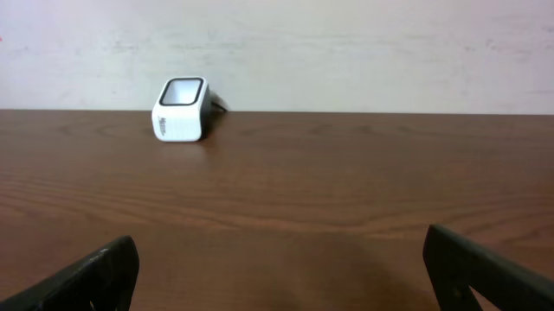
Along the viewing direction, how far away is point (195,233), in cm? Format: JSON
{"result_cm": 32.0}
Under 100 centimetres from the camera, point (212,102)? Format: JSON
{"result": true}
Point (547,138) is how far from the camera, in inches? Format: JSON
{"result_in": 18.8}
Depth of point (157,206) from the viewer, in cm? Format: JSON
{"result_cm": 36.4}
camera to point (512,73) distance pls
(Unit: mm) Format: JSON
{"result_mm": 523}
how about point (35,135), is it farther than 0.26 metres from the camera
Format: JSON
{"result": true}
